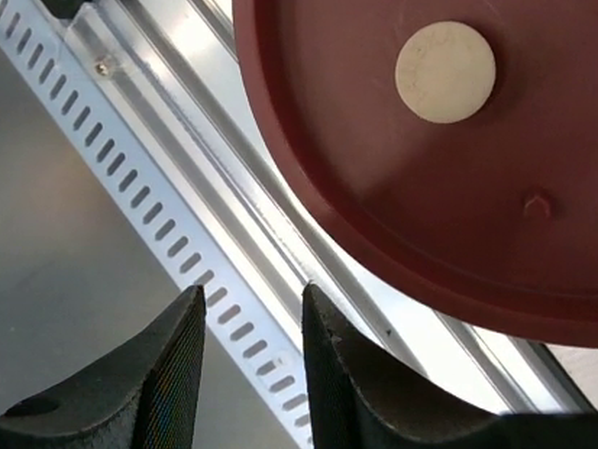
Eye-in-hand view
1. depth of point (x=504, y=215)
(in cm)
13.3 centimeters
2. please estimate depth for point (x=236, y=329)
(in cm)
29.4 centimeters
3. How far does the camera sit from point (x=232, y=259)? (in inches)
11.1 inches
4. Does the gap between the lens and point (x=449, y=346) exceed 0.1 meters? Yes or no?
yes
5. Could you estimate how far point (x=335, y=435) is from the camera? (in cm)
9.3 centimeters
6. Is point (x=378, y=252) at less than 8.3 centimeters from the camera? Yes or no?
no
